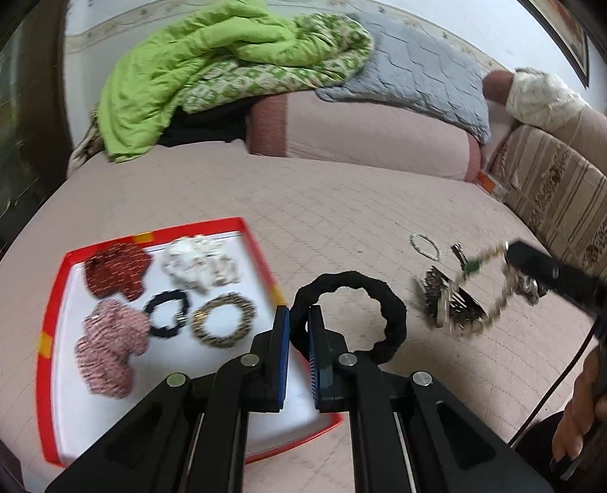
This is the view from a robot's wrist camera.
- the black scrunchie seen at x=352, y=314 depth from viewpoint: 246 mm
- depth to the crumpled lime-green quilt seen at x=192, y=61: 456 mm
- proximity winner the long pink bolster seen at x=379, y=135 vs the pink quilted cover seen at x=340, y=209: the pink quilted cover
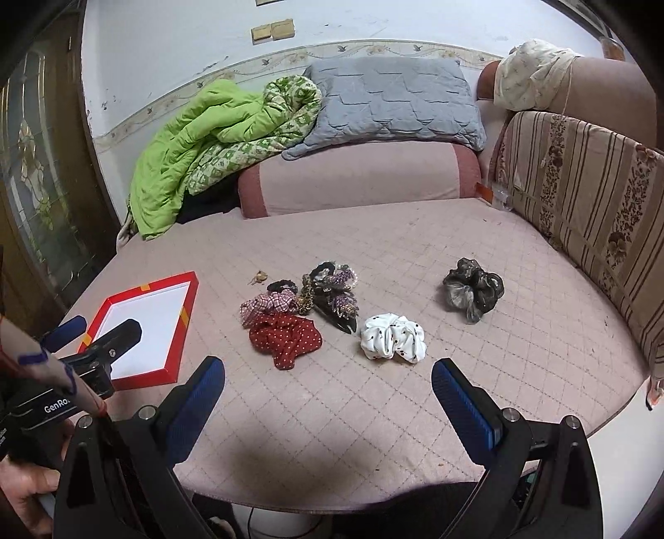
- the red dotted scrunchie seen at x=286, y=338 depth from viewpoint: 311 mm
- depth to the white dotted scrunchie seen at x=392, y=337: 269 mm
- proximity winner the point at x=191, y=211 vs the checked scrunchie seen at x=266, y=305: the checked scrunchie seen at x=266, y=305
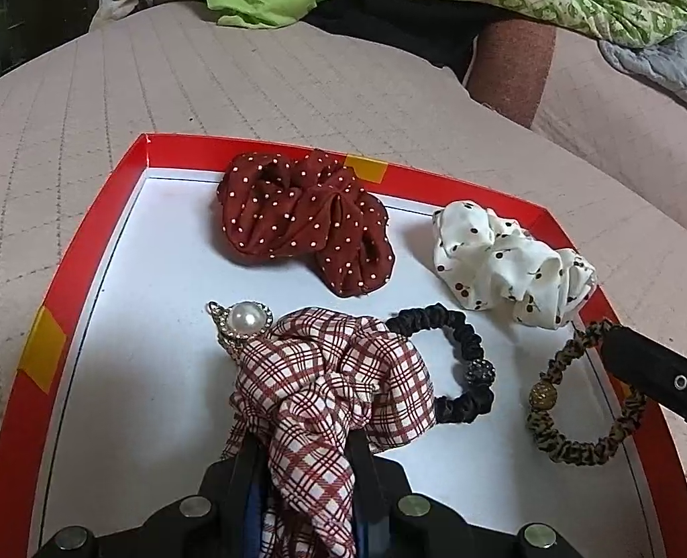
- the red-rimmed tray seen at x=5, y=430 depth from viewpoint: 79 mm
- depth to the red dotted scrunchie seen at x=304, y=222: 162 mm
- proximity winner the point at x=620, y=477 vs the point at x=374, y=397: the point at x=374, y=397
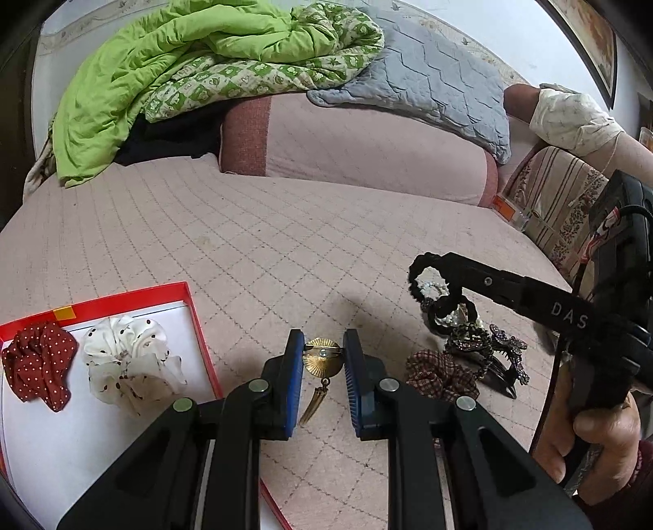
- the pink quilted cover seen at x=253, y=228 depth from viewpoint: 319 mm
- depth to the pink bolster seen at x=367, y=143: 491 mm
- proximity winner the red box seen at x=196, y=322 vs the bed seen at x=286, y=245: the red box
